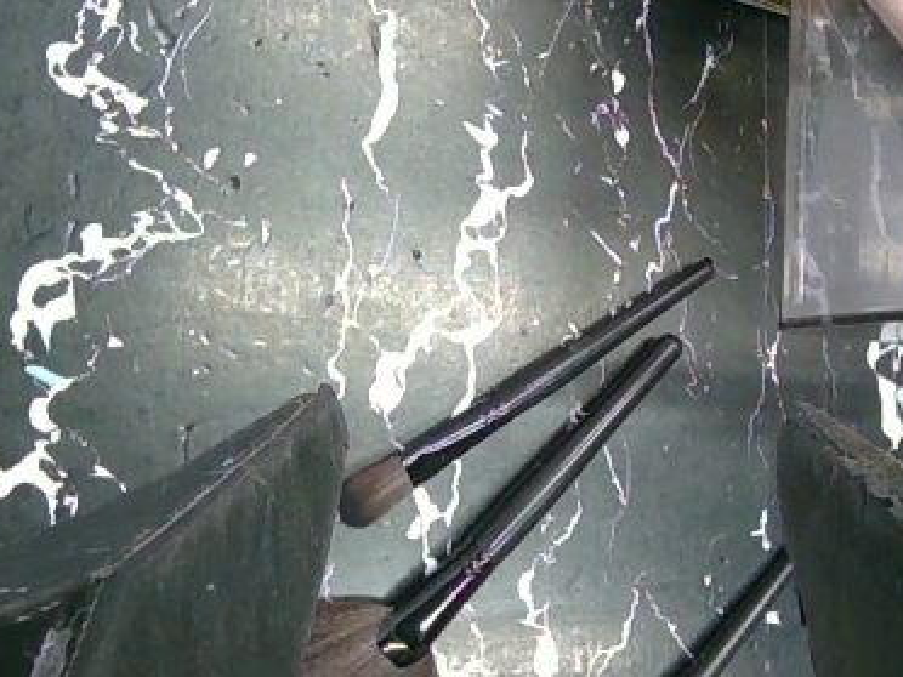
L/R of the thin brush at pixel column 379, row 484 w.r.t. gripper ... left
the handle at pixel column 520, row 508 lateral displacement ... left 1.4 cm
